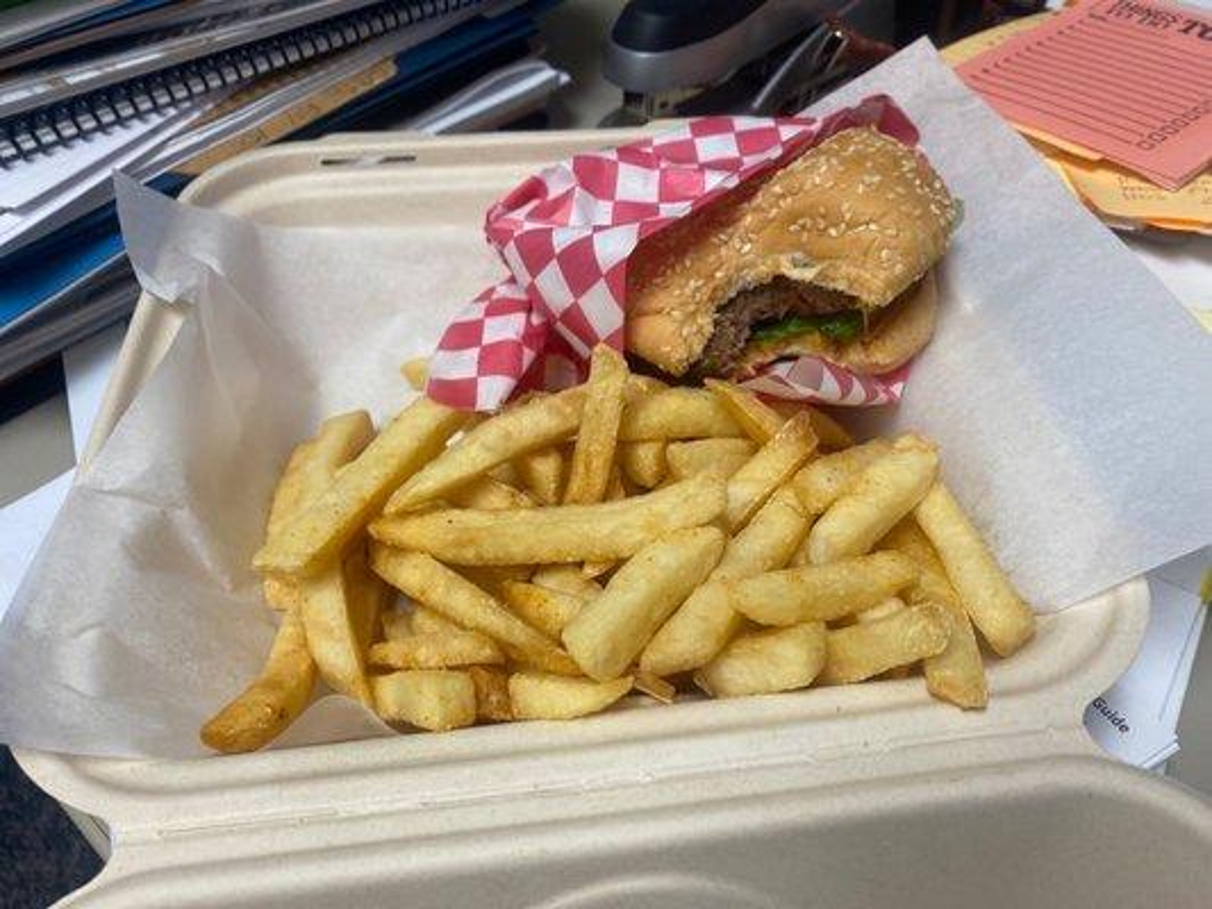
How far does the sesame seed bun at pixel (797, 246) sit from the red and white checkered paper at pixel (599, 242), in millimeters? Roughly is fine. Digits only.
55
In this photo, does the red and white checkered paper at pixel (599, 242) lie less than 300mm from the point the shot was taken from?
No
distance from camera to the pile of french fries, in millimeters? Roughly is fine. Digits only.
399
